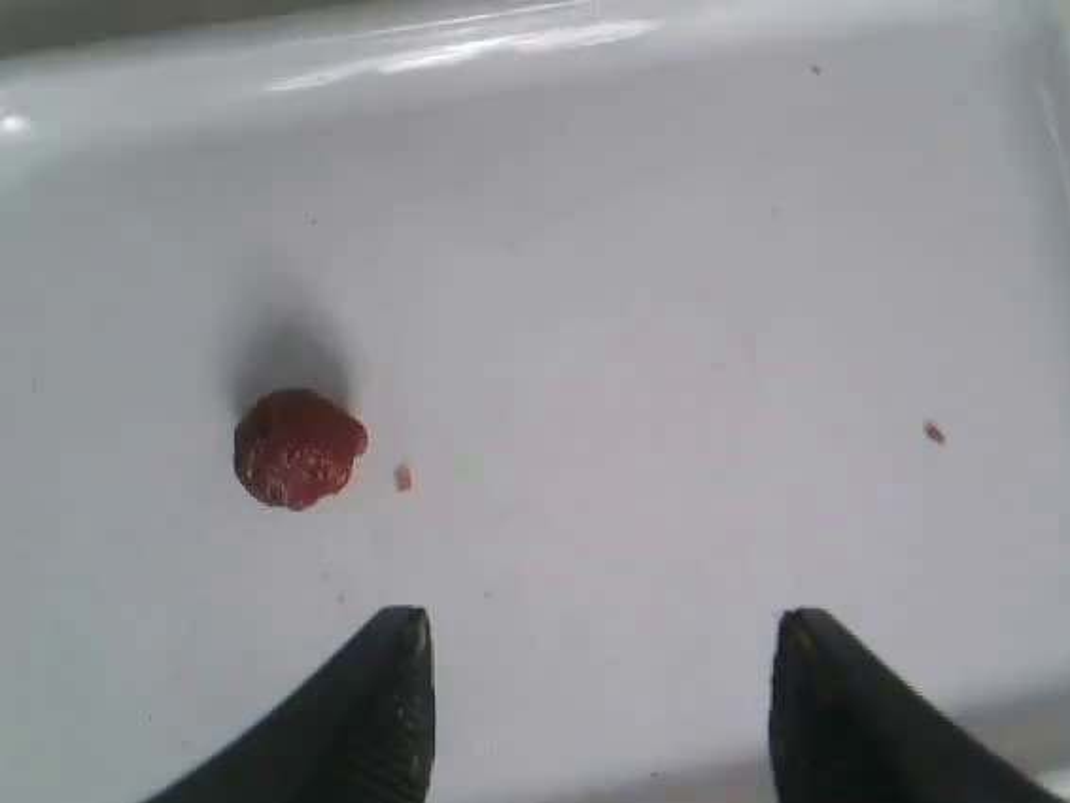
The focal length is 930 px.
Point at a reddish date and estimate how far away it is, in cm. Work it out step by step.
Location: (299, 444)
Edges: (242, 418), (346, 483)
Apparent size = √((346 - 242)² + (483 - 418)²) = 123 px
Actual size ≈ 2.5 cm
Depth = focal length · actual size / apparent size = 930 · 2.5 / 123 = 18.9 cm
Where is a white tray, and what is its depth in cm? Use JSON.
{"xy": [649, 269], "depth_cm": 21.2}
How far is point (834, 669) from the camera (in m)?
0.10
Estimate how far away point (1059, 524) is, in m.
0.22
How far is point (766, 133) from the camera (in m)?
0.22
